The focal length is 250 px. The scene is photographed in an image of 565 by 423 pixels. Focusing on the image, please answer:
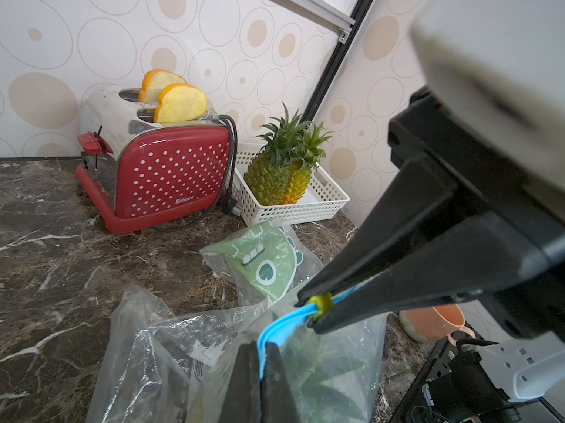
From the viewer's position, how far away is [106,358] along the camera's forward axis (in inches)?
11.67

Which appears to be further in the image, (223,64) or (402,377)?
(223,64)

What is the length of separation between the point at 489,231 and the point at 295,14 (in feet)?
2.539

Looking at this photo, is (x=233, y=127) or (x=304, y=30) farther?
(x=304, y=30)

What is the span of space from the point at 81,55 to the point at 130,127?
9.36 inches

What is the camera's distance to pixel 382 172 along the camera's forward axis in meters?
0.825

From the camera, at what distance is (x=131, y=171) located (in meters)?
0.365

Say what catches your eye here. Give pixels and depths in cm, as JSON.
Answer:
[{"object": "yellow slider", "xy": [322, 301], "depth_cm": 11.8}, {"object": "green-printed bag", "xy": [266, 262], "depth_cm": 47.1}]

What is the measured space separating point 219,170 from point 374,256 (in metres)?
0.469

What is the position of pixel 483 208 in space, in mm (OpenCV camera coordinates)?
(69, -1, 95)

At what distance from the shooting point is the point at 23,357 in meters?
0.265

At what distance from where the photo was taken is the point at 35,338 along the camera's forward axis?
282mm

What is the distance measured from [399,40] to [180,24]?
0.594 meters

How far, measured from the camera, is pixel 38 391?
25.3 cm

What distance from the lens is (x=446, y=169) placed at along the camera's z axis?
0.103m

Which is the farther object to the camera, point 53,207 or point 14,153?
point 14,153

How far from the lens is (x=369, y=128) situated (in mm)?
832

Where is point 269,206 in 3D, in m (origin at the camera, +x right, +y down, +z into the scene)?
(-0.032, -0.010, 0.557)
